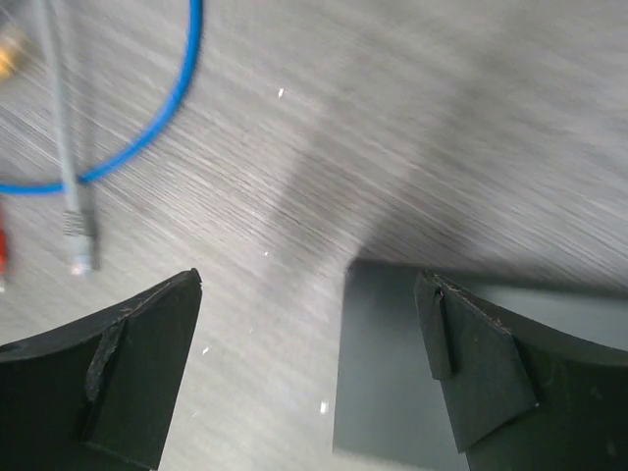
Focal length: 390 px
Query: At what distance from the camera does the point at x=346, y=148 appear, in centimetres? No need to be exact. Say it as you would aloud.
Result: nineteen centimetres
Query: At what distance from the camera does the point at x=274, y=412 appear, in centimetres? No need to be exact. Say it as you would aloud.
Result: twenty-three centimetres
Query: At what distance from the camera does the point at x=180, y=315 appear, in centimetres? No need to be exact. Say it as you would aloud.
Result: thirteen centimetres
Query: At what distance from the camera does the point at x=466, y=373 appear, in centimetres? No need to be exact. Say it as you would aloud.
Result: eleven centimetres
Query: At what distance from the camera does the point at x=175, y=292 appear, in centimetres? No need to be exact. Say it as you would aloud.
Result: twelve centimetres
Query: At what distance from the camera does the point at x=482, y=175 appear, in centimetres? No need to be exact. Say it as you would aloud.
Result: eighteen centimetres
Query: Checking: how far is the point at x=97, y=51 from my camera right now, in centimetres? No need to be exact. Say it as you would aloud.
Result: twenty-two centimetres
